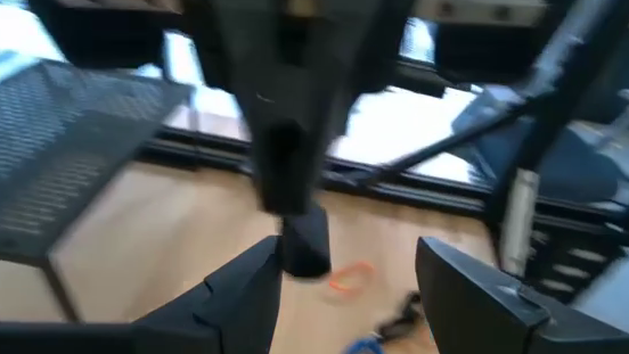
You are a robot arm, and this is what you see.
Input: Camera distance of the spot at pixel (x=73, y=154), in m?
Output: Roughly 0.380 m.
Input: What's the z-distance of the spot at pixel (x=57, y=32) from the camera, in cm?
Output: Roughly 13.2 cm.
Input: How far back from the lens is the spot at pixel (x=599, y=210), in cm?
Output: Roughly 64.6 cm.
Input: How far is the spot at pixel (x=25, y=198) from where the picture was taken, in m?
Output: Roughly 0.323 m.
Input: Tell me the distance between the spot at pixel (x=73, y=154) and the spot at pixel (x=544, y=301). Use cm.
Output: Roughly 43.1 cm.
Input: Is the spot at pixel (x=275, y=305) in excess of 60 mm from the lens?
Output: Yep.
